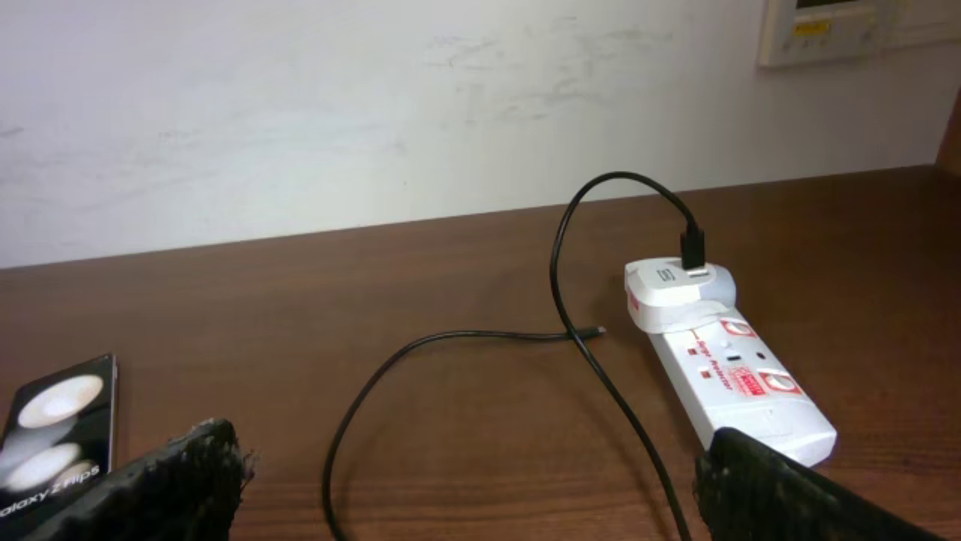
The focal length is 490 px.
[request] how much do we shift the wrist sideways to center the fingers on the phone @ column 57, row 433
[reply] 307 mm to the left
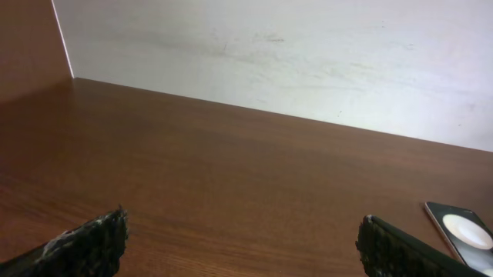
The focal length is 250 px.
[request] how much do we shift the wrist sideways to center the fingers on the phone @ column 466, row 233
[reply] 300 mm to the right
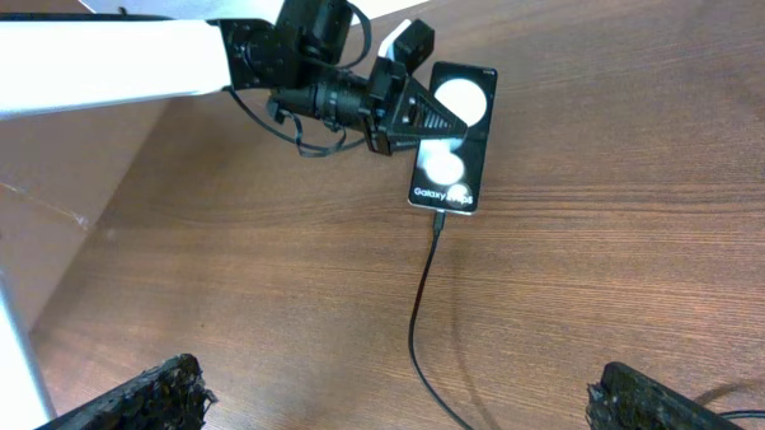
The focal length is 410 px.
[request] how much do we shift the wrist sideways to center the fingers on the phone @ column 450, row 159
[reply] 46 mm to the right
